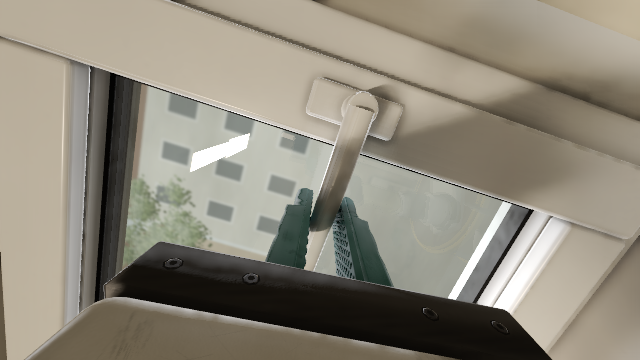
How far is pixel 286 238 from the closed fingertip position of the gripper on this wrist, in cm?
8.0

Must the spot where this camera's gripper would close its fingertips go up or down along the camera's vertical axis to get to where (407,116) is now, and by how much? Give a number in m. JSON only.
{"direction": "up", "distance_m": 0.071}

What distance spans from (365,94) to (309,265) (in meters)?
0.121

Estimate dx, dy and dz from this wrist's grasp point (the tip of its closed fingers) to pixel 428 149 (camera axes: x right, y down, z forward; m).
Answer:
(0.086, -0.046, 0.010)

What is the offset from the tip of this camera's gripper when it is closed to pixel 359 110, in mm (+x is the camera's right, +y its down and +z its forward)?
(21, -61, -46)

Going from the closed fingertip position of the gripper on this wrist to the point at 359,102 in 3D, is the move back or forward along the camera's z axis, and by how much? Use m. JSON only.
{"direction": "back", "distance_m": 0.042}

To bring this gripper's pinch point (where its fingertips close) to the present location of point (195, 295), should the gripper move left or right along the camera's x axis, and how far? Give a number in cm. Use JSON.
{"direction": "left", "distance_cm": 3.1}

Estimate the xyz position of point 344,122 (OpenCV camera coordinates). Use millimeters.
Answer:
(15, -35, 144)

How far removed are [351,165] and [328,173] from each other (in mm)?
15

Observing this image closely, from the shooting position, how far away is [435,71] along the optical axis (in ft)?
0.651

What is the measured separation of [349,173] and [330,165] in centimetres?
1.3

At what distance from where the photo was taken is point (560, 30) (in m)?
0.128

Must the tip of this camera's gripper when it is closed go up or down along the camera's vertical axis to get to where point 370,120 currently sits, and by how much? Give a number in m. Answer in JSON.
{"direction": "up", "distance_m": 0.056}

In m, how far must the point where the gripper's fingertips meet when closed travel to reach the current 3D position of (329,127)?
0.063

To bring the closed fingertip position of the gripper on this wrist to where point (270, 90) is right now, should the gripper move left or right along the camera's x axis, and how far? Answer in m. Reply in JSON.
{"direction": "left", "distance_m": 0.040}

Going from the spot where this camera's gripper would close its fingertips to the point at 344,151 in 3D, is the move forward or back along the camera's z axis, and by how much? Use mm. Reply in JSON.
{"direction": "back", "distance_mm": 40}

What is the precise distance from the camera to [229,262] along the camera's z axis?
0.068 metres

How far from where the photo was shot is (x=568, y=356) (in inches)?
10.35

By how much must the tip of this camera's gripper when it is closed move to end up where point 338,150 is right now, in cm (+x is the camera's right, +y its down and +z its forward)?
(0.9, -3.9, -3.8)

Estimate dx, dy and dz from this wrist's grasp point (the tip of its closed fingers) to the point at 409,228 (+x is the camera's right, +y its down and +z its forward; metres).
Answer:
(0.776, 0.401, 1.894)
